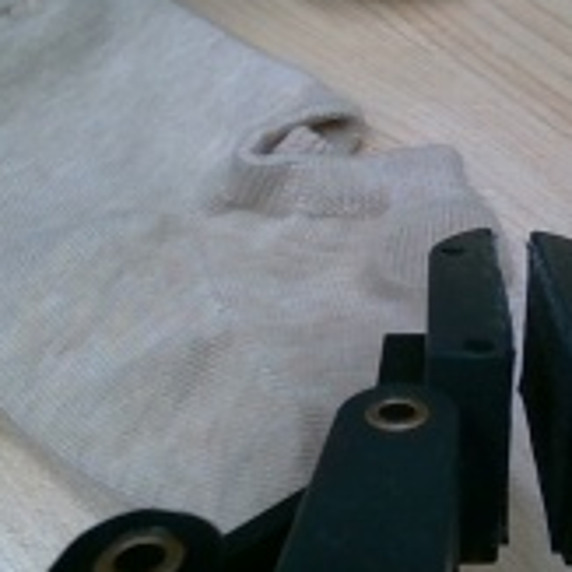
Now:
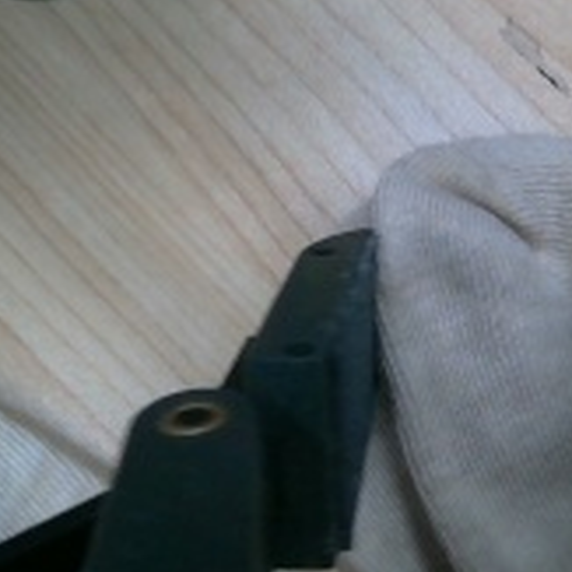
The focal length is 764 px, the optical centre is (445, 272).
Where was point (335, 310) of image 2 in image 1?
on the gripper
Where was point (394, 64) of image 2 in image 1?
out of view
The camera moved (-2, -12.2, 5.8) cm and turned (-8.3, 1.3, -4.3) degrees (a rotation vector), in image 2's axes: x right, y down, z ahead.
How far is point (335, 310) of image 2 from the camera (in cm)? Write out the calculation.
In image 1: it moves with the camera, so can't triangulate
Depth ≈ 7.8 cm
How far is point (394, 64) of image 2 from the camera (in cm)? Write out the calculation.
In image 1: out of view, so can't triangulate
Depth ≈ 13.6 cm
